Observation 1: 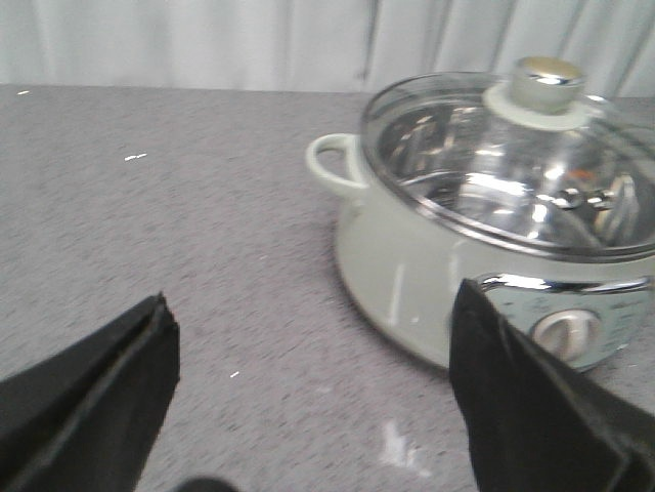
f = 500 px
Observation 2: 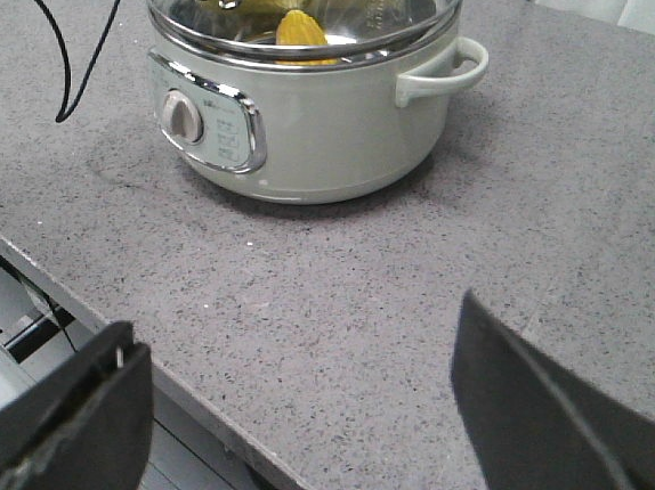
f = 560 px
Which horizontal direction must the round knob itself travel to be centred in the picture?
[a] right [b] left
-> [a] right
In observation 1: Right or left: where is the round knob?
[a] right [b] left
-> [a] right
